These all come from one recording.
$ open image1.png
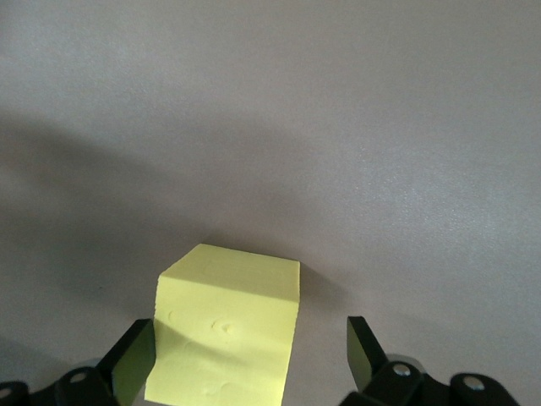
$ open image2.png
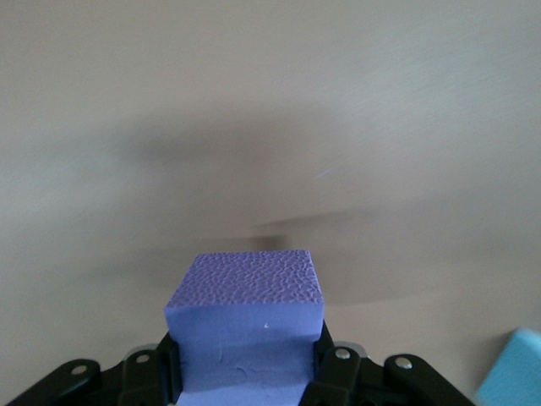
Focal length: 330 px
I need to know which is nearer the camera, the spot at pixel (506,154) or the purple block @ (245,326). The nearer one is the purple block @ (245,326).
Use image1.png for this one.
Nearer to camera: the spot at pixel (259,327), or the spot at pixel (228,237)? The spot at pixel (259,327) sits closer.
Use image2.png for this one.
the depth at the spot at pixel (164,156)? About 207 mm from the camera.
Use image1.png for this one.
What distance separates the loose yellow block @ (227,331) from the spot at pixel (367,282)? Around 95 mm.
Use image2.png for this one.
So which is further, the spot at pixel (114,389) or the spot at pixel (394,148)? Probably the spot at pixel (394,148).
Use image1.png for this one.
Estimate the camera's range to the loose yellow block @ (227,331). Close to 139 mm.
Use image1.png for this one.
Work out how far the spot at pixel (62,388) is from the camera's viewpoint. Looks like 97 mm.
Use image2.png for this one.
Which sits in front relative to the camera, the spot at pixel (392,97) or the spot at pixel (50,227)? The spot at pixel (392,97) is the nearer one.
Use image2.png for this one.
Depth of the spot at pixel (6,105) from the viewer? It's roughly 206 mm from the lens.
